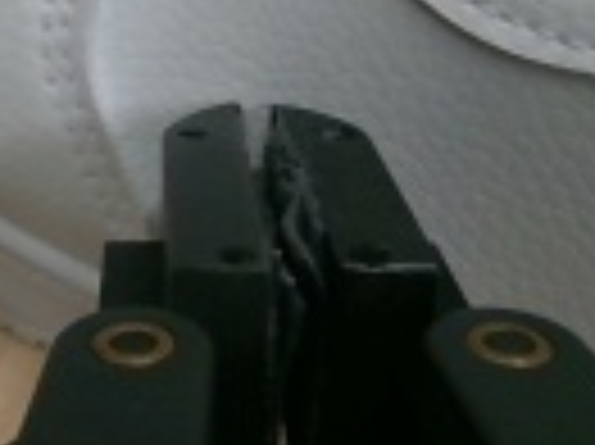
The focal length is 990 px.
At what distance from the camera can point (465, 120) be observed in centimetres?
9.6

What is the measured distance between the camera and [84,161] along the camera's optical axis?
0.108 metres

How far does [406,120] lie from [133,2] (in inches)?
1.19

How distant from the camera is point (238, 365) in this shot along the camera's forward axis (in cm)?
7.4

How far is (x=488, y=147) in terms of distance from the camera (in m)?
0.096

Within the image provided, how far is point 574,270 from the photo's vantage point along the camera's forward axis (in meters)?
0.099

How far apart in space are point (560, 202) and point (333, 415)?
1.29 inches

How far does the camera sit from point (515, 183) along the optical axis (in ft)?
0.318

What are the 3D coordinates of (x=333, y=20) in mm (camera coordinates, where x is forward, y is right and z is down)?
(97, 3, -20)

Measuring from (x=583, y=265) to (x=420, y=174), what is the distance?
1.8cm

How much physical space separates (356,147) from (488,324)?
0.094 feet

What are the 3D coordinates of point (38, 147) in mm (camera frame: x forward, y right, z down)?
(109, -29, -8)

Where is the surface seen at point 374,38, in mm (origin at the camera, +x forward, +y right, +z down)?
(96, 7, -18)

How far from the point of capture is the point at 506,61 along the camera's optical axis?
3.64 inches

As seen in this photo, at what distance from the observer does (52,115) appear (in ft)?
0.350

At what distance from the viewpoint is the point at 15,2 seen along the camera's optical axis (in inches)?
4.02
